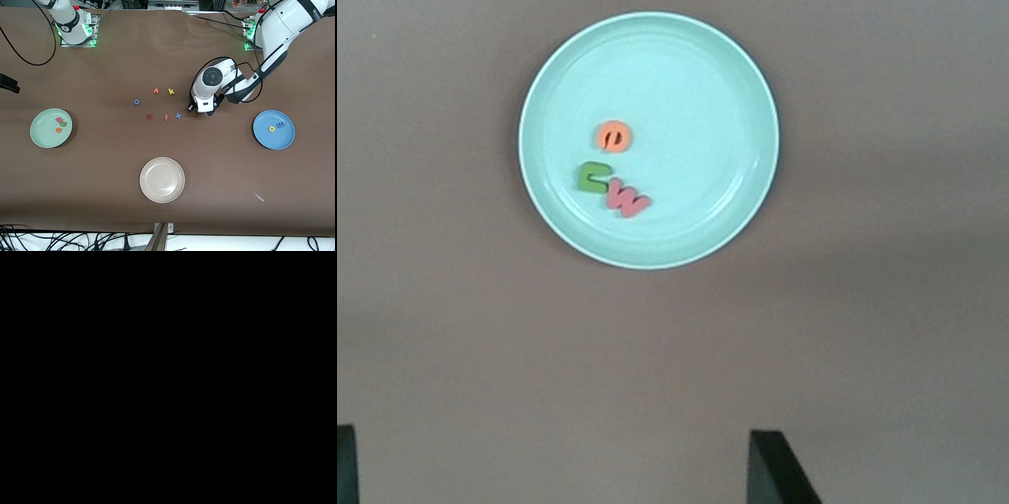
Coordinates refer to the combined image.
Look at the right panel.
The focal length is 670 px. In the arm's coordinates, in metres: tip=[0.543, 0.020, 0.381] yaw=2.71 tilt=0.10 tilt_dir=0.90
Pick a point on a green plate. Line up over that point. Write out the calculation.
Green plate: pixel (710, 105)
Where the gripper would land: (595, 174)
Offset right in the image ≈ 0.091 m
Offset up in the image ≈ 0.054 m
Image right, in the arm's axes = (cos(yaw), sin(yaw)) = (cos(2.71), sin(2.71)) = (-0.908, 0.418)
Image up, in the arm's axes = (-sin(yaw), cos(yaw)) = (-0.418, -0.908)
Move = offset right × image right + offset up × image up = 0.091 × (-0.908, 0.418) + 0.054 × (-0.418, -0.908) = (-0.105, -0.011) m
Target = tip + move = (0.543, 0.020) + (-0.105, -0.011) = (0.438, 0.009) m
Distance to move = √((-0.105)² + (-0.011)²) = 0.106 m
Lined up before the move (within 0.02 m)? 0.106 ≥ 0.02, so no
